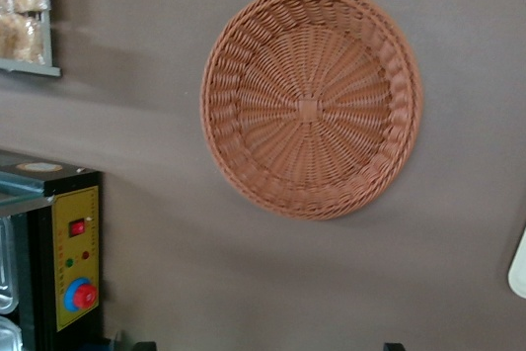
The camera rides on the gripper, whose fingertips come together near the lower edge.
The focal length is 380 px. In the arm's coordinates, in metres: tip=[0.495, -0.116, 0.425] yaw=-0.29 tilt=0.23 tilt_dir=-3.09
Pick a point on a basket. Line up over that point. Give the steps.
Basket: at (311, 94)
Going straight down, the gripper lands at: (351, 198)
Offset right in the picture: about -0.063 m
Offset up in the picture: about 0.138 m
Picture right, in the arm's axes = (cos(yaw), sin(yaw)) = (cos(-0.29), sin(-0.29)) = (0.958, -0.286)
Picture up, in the arm's axes = (-sin(yaw), cos(yaw)) = (0.286, 0.958)
Move = offset right * picture right + offset up * picture up = -0.063 * (0.958, -0.286) + 0.138 * (0.286, 0.958) = (-0.021, 0.150) m
New position = tip + move = (0.495, -0.116) + (-0.021, 0.150) = (0.474, 0.034) m
Distance to move = sqrt((-0.021)^2 + 0.150^2) = 0.151 m
Lined up to begin with (within 0.02 m)? 0.151 >= 0.02, so no
